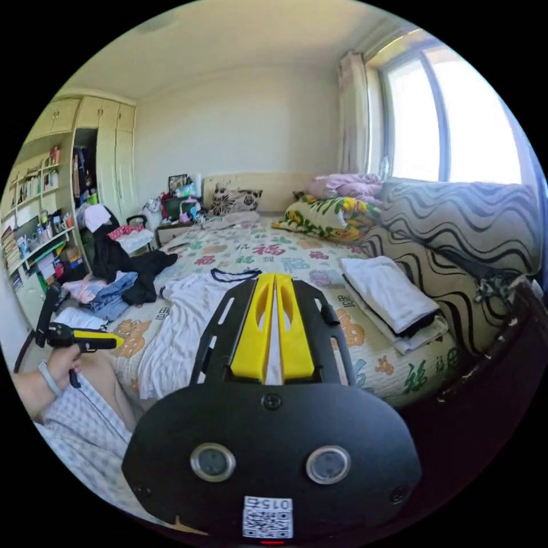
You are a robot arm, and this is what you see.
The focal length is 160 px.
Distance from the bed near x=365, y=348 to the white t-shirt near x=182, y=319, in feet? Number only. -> 1.8
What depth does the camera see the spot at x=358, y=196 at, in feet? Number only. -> 3.3
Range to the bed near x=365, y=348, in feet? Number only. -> 1.2
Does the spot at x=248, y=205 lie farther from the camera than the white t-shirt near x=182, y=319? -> Yes.
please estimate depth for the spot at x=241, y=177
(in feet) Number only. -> 6.2
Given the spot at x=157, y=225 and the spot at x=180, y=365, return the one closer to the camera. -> spot at x=180, y=365
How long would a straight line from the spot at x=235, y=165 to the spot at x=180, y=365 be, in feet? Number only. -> 7.7
